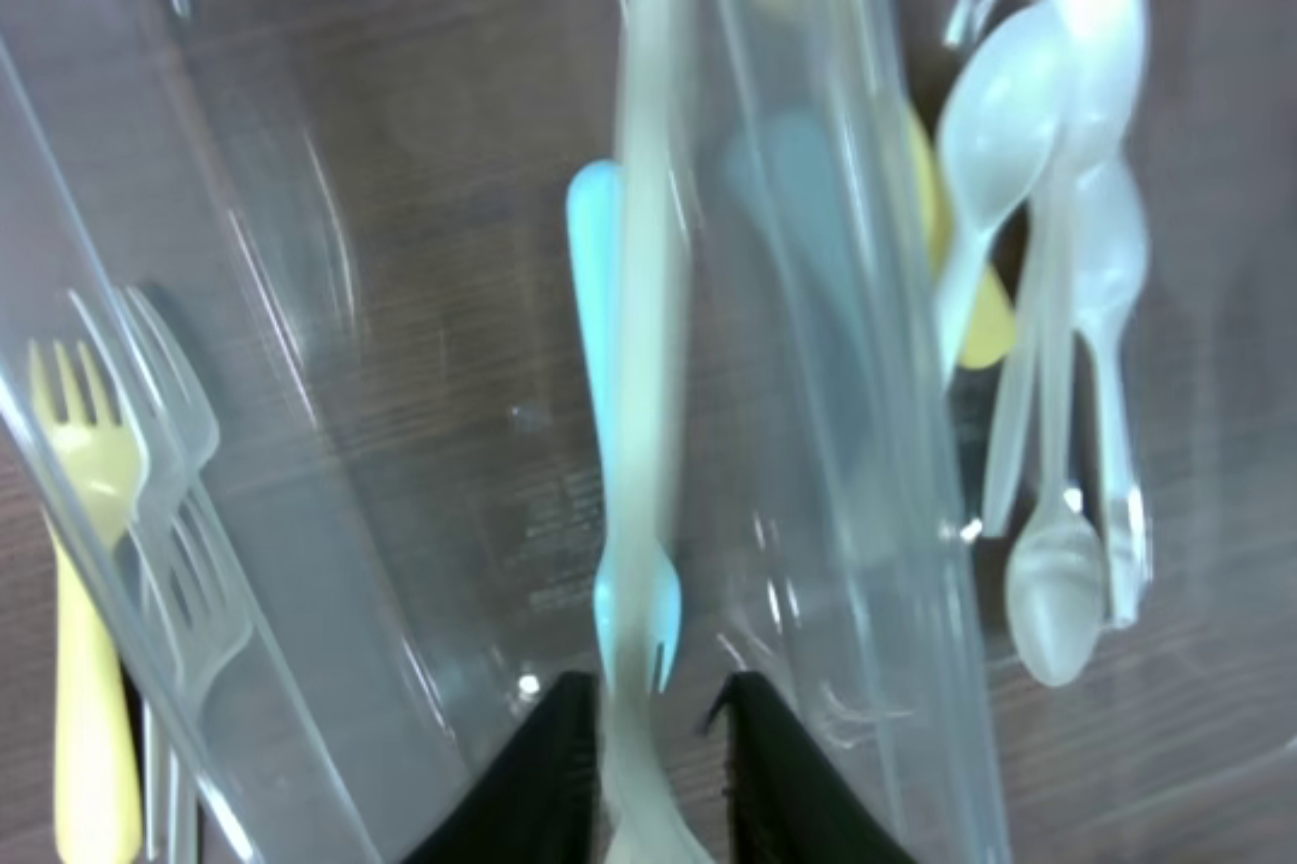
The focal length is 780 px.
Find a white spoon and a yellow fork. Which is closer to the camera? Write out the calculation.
White spoon: at (1110, 227), depth ≈ 22.8 cm
Yellow fork: at (95, 441), depth ≈ 20.4 cm
Depths: 20.4 < 22.8
Closer: yellow fork
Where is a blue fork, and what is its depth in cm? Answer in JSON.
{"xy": [597, 181], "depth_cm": 20.5}
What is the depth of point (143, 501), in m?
0.210
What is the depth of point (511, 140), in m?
0.207
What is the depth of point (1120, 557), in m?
0.261
